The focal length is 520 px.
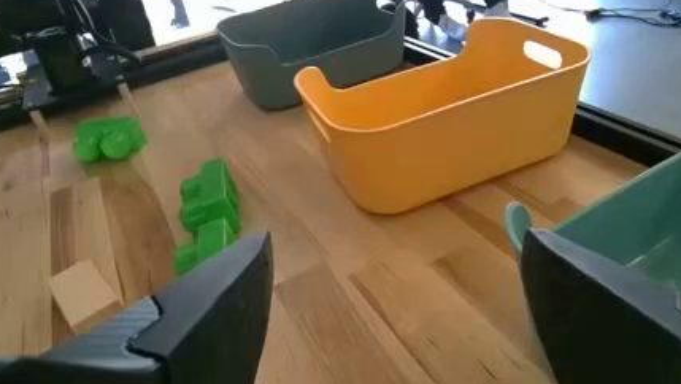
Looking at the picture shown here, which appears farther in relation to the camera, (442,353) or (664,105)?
(664,105)

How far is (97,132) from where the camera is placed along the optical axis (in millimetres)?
523

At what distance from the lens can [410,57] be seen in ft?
2.008

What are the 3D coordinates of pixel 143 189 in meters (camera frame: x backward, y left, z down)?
(-0.466, 0.177, -0.003)

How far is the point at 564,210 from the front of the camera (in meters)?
0.347

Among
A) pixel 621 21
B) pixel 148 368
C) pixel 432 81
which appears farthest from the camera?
pixel 621 21

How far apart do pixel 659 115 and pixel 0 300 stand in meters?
2.317

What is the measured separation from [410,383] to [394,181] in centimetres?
13.4

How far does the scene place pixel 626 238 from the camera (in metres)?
0.290

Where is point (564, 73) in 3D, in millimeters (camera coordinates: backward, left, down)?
(-343, -153, -81)

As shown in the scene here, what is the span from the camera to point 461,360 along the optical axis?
26.6 centimetres

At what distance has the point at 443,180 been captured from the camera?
36.2 centimetres

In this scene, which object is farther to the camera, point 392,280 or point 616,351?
point 392,280

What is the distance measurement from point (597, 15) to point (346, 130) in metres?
3.376

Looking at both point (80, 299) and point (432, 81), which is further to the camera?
point (432, 81)

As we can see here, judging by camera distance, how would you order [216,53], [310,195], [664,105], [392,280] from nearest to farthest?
[392,280]
[310,195]
[216,53]
[664,105]

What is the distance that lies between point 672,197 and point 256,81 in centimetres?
38.6

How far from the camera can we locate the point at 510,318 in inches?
11.13

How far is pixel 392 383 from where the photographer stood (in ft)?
0.861

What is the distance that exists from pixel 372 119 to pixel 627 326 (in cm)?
40.1

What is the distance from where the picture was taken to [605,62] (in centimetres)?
254.0

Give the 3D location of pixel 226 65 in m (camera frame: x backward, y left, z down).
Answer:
(-0.723, 0.161, -0.179)

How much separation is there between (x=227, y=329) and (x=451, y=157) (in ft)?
0.946
